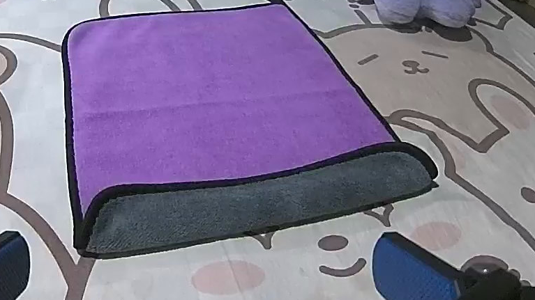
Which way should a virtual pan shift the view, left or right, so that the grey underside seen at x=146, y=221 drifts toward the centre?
Left.
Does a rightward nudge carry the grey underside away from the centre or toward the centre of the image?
Toward the centre.
